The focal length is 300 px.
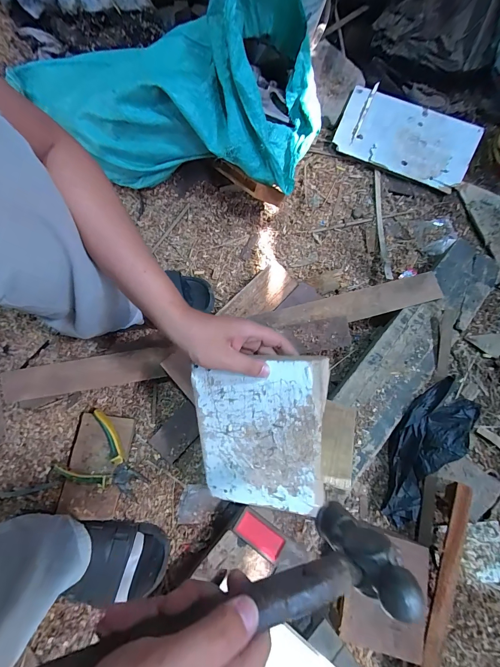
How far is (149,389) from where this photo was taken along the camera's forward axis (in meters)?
0.596

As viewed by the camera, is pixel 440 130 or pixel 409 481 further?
pixel 440 130

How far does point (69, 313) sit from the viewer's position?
434mm

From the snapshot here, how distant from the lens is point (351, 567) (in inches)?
8.78

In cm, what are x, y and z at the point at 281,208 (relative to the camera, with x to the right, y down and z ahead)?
(8.0, -31.6, 75.2)

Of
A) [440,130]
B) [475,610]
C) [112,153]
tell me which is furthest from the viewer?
[440,130]

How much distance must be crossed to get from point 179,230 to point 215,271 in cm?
14.7

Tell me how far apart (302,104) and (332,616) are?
3.345ft

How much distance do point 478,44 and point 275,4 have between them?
1.831 feet

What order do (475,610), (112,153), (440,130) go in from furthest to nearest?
(440,130) > (112,153) > (475,610)

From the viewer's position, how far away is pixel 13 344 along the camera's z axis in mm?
613

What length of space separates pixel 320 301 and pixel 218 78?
45.8 cm

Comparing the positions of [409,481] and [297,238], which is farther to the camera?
[297,238]

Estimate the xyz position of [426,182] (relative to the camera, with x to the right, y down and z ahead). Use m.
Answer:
(0.454, -0.386, 0.760)

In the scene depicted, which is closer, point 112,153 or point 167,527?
point 167,527

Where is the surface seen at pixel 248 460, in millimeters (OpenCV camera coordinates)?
(-2, 178, 416)

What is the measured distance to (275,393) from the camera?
37.8 centimetres

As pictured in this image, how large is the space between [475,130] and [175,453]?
1.017 metres

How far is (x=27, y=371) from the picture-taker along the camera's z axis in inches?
22.13

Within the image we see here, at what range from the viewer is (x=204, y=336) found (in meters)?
0.348

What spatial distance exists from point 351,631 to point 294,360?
0.438 m

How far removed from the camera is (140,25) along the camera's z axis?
0.814 meters

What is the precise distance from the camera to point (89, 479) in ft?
1.704
